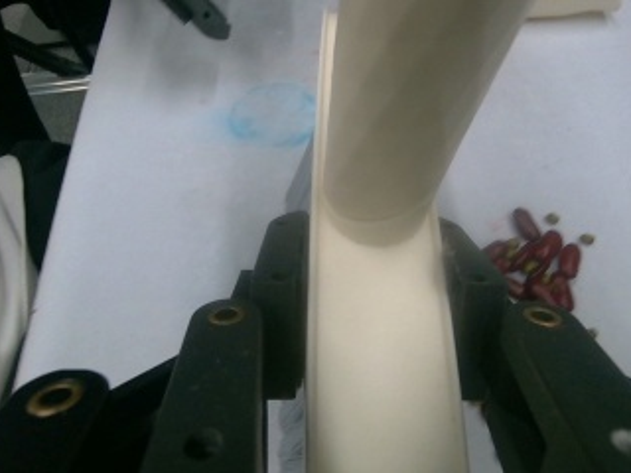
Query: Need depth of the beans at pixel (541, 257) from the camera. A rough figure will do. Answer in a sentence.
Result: Its depth is about 169 mm.
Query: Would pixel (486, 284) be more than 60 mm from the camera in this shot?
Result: Yes.
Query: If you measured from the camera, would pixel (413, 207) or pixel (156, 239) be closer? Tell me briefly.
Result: Pixel (413, 207), I think.
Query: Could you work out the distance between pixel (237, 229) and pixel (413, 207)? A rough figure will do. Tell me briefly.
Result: Straight line: 112 mm.
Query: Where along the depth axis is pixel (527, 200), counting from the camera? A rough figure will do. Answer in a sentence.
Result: It's about 187 mm away.
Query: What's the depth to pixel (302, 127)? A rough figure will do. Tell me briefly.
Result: About 218 mm.
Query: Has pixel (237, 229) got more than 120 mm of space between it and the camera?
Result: Yes.
